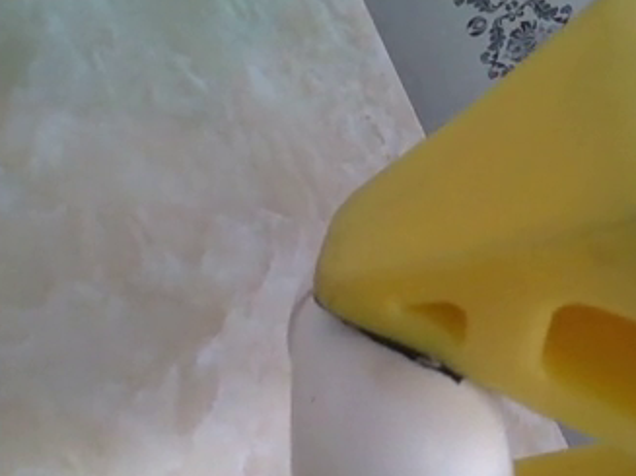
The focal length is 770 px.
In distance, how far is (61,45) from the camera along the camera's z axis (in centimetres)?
24.6

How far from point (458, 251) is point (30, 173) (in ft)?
0.58

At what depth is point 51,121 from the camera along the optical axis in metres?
0.23

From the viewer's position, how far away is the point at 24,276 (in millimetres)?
194

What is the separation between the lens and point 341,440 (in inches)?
2.79

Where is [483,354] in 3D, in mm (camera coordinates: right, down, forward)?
(14, 10, 65)

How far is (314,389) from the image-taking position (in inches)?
2.92

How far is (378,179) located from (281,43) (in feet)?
1.03

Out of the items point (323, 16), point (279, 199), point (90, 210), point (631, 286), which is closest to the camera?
point (631, 286)

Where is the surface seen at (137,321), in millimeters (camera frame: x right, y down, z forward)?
(-52, 24, 220)

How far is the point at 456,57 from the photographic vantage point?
57.9 centimetres

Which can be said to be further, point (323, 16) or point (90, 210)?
point (323, 16)

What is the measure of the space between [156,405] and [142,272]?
4.2cm

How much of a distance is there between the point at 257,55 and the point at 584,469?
0.888ft

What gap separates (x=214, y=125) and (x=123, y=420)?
0.448 ft

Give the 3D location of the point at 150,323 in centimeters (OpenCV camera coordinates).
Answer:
(-4.9, 2.5, 22.4)

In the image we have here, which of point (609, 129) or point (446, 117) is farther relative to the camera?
point (446, 117)

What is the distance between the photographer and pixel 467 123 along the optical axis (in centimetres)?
7.3

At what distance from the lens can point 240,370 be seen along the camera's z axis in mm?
249

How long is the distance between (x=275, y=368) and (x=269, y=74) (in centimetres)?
15.1

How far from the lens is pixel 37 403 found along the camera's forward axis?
0.593 ft

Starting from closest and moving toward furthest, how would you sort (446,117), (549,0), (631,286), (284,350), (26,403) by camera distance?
(631,286), (26,403), (284,350), (549,0), (446,117)

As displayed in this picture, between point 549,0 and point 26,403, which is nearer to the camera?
point 26,403
